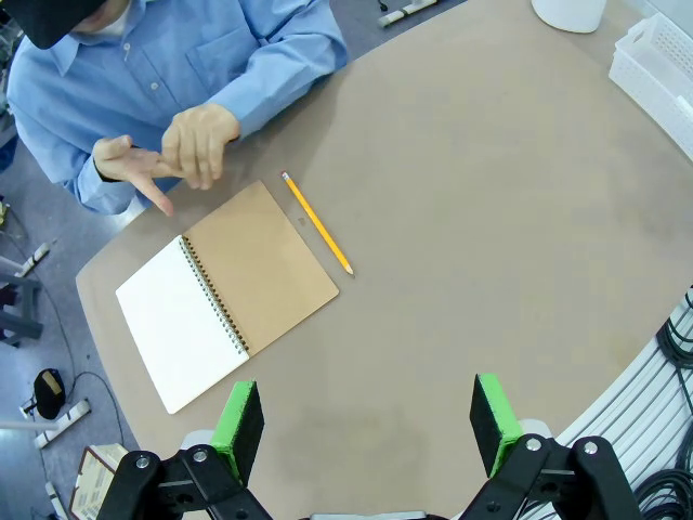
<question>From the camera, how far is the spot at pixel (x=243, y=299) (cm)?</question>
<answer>49.3</answer>
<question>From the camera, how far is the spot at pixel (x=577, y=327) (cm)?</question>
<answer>40.8</answer>
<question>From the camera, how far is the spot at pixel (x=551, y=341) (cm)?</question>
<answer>41.0</answer>
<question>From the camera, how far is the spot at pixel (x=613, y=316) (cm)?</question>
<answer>40.1</answer>
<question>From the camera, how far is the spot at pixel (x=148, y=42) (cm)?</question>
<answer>42.5</answer>
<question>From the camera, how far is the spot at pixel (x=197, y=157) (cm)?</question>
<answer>43.4</answer>
